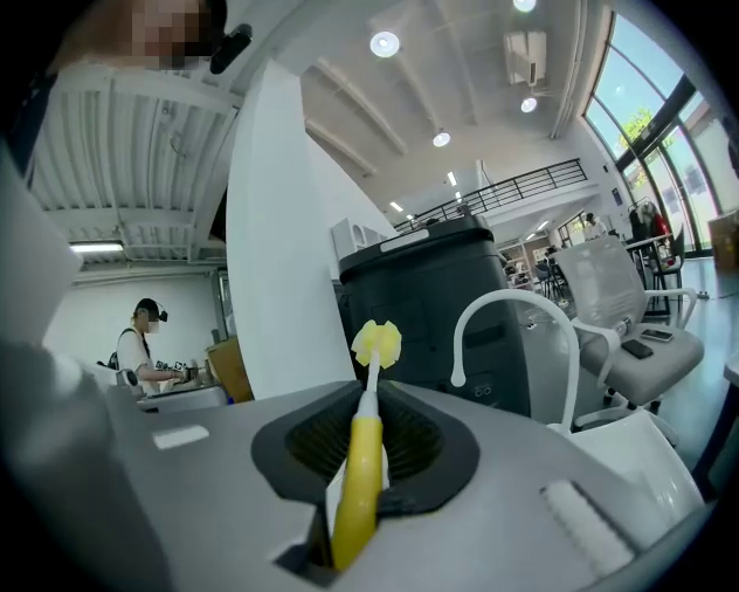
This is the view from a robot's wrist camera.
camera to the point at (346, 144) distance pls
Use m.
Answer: Its depth is about 4.015 m.
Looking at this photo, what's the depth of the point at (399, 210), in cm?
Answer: About 566.2 cm from the camera.
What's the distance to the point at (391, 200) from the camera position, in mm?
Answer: Somewhere near 5495 mm.
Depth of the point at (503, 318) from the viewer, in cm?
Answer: About 41.5 cm.
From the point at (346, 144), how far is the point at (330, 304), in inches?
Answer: Looks like 218.4 in.
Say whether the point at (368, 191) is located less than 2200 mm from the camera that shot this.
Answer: nope
